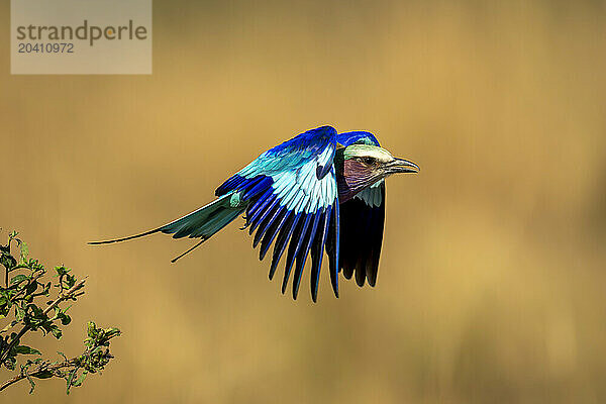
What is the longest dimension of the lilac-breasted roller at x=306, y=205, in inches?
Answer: 13.8
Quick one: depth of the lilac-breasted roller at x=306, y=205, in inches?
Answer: 43.1
